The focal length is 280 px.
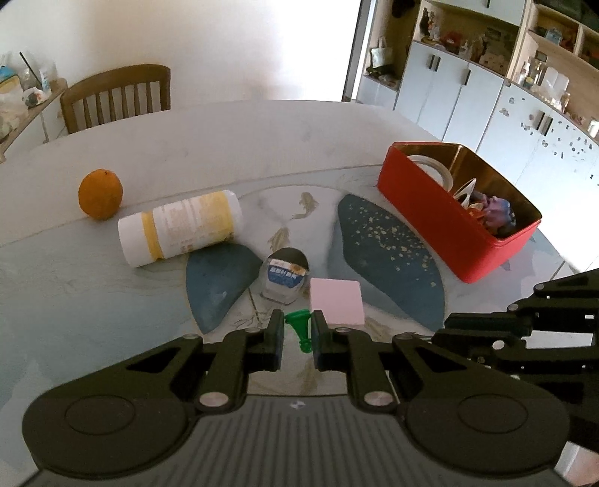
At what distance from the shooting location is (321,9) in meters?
0.886

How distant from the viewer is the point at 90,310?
18.5 cm

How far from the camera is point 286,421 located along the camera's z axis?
52 mm

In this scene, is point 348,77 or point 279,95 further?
point 348,77

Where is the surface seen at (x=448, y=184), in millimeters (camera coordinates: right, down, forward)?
(190, -82, 309)

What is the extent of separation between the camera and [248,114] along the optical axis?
18.55 inches

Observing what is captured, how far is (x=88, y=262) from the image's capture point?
0.710 feet

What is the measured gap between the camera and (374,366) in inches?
2.90

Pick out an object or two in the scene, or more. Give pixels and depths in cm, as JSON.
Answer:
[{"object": "pink block", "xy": [337, 302], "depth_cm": 21.4}, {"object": "orange", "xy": [100, 193], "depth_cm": 23.1}, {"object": "open red tin", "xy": [449, 220], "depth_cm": 25.7}, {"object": "wooden chair", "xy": [118, 78], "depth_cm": 73.3}, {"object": "dark cap", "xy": [286, 275], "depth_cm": 21.9}]

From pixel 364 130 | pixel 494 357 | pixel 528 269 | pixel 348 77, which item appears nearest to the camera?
pixel 494 357

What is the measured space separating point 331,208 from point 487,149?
6.701ft

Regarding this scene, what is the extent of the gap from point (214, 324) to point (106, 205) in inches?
6.89

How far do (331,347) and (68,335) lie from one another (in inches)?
8.40

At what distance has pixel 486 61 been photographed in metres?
1.458

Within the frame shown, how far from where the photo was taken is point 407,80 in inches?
82.74

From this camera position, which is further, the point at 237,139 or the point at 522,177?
the point at 522,177

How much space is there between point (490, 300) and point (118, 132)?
2.002 feet

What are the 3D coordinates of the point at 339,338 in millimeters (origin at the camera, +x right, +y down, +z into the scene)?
(16, 32, 99)
